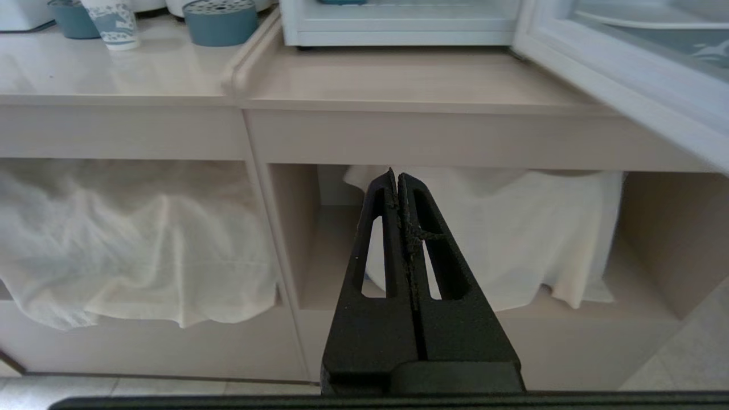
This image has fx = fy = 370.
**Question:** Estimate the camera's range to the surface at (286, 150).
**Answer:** 52.4 centimeters

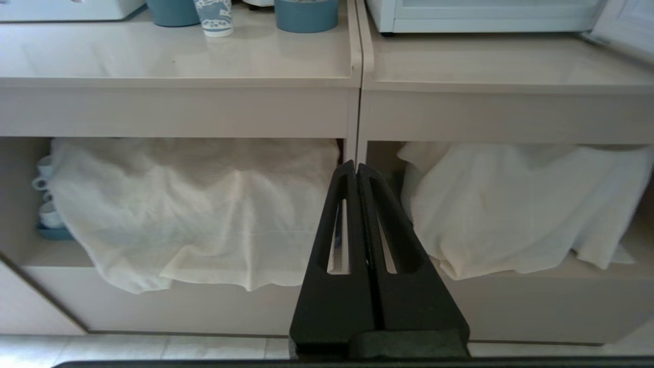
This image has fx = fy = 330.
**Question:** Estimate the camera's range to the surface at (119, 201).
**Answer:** 77.9 centimeters

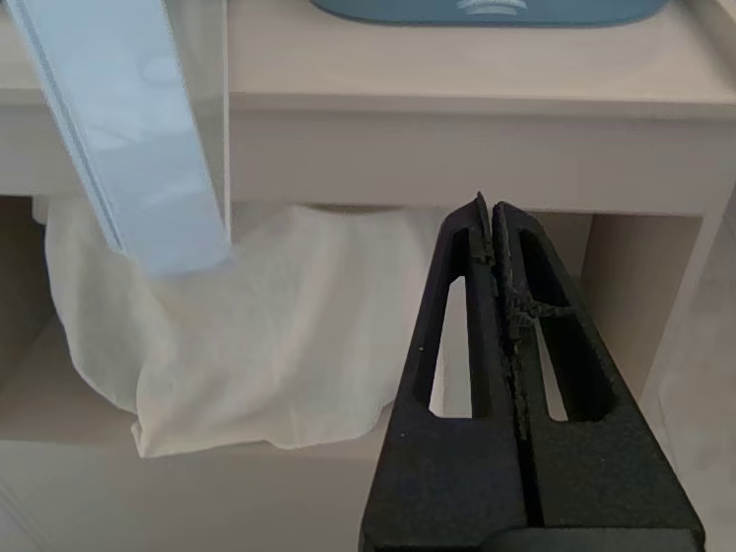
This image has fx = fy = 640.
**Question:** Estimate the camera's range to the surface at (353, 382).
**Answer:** 77.6 centimeters

